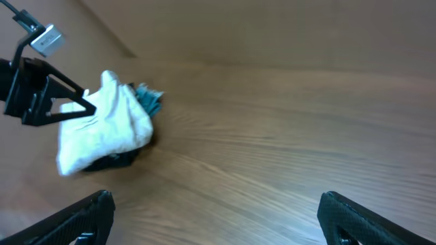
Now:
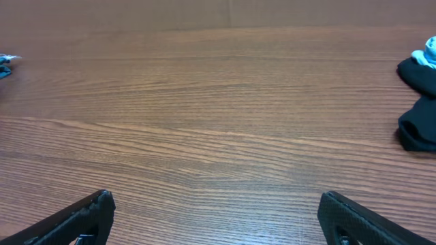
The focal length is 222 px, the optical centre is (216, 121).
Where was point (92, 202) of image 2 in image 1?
on the gripper
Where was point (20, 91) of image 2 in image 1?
[172, 128]
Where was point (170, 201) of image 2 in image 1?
out of view
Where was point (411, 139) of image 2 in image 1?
out of view
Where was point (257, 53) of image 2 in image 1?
[355, 114]
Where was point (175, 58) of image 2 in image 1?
[279, 108]
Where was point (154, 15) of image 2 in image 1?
[260, 56]
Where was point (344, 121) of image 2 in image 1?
[425, 216]
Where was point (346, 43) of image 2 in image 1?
out of view
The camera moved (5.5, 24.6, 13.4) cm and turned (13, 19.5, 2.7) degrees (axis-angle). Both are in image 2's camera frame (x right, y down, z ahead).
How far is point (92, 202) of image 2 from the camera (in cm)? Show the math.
Match in image 1: it moves with the camera, so can't triangulate
Depth by eye ≈ 8.0 cm
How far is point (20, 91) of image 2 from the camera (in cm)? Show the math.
Match in image 1: (172, 128)
Lens distortion: small
With the camera's turn undone = (172, 128) rotated by (-13, -19.5, -2.7) degrees = (82, 190)
Shift in y = 190 - 91 = 99 px
Pixels from centre = 190 - 121 = 69 px
Depth = (focal length * move down - pixels from centre * move ahead) / shift = (222 * 24.6 - 69 * 13.4) / 99 = (5461.2 - 924.6) / 99 = 4536.6 / 99 = 45.8 cm
